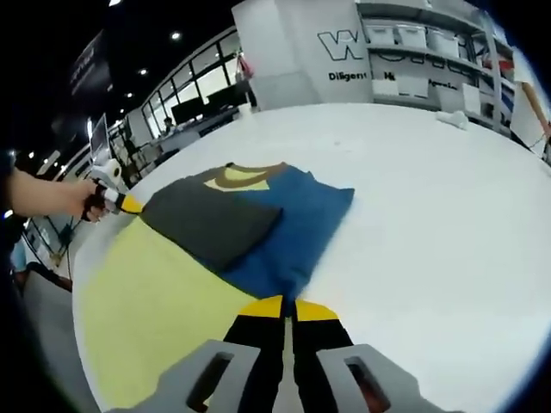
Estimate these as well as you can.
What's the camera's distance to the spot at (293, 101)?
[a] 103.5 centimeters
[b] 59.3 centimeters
a
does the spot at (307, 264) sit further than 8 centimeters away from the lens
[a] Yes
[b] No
a
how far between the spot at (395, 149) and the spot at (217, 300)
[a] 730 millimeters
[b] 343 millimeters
b
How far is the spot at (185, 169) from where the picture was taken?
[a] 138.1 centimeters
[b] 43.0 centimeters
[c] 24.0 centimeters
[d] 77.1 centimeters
b
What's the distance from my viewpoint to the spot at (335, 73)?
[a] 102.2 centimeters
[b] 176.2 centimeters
b
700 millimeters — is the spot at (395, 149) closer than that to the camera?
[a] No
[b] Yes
b
